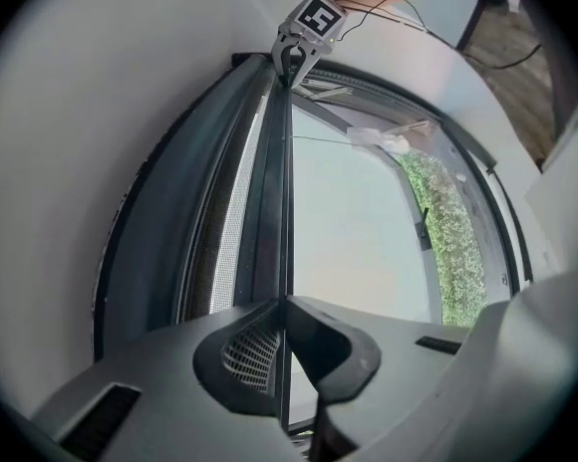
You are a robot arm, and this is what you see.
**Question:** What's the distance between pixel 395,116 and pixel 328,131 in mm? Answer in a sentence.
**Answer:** My estimate is 312mm.

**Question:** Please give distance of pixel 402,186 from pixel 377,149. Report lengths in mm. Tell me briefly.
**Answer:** ~241mm

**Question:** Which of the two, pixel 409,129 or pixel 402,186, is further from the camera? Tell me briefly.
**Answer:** Pixel 402,186, I'd say.

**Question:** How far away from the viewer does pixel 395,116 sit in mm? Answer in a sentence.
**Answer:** That's 448mm.

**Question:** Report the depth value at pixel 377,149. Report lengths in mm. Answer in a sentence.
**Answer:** The depth is 551mm.

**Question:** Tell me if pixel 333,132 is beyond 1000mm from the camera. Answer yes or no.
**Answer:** no

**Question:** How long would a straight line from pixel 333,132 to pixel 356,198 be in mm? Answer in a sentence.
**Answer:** My estimate is 295mm.

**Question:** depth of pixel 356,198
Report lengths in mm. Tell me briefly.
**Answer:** 405mm or so.

